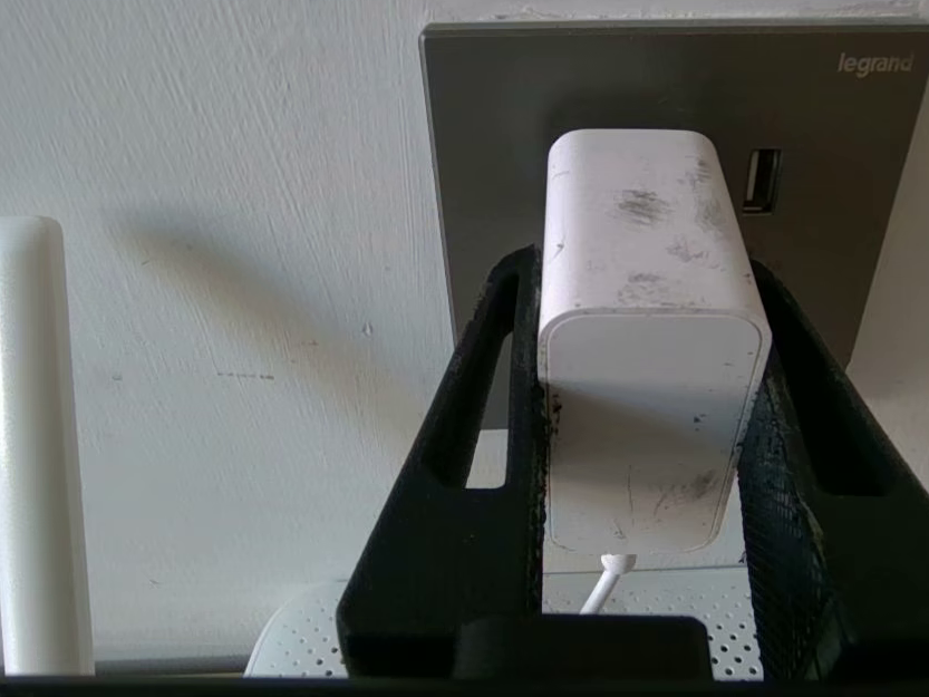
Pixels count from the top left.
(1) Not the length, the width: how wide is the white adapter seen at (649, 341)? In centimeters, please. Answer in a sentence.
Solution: A gripper closing on the white adapter seen at (649, 341) needs an opening of about 3 centimeters.
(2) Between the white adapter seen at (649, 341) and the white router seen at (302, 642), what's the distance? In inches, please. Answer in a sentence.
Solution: Measured in 3D, the distance from the white adapter seen at (649, 341) to the white router seen at (302, 642) is 6 inches.
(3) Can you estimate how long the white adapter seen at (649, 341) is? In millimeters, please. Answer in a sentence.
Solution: Tip to tip, the white adapter seen at (649, 341) measures about 70 millimeters.
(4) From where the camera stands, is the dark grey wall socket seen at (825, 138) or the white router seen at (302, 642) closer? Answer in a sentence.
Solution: Comparing the dark grey wall socket seen at (825, 138) with the white router seen at (302, 642), the nearer to the camera is the dark grey wall socket.
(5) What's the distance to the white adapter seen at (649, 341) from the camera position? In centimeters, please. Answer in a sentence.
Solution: From where the picture was taken, the white adapter seen at (649, 341) is about 9 centimeters away.
